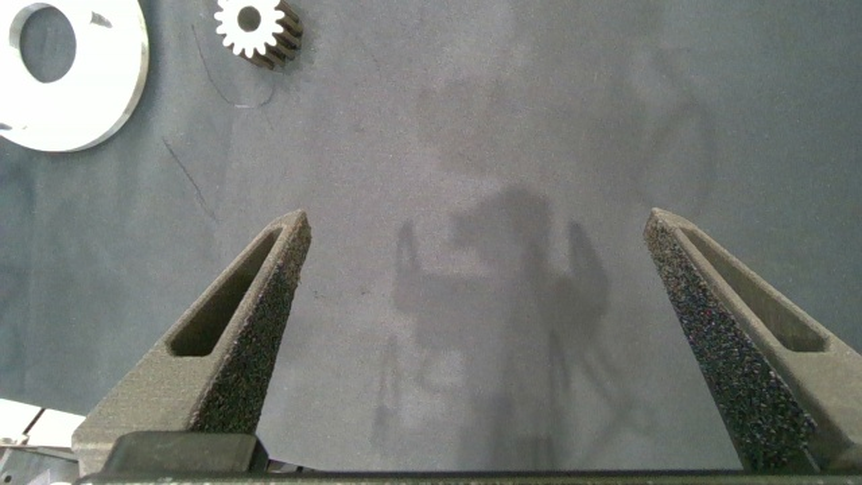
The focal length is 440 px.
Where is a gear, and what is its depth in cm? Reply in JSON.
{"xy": [259, 27], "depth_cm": 24.9}
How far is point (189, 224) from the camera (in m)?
0.294
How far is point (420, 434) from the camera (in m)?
0.288
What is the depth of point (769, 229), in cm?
24.9
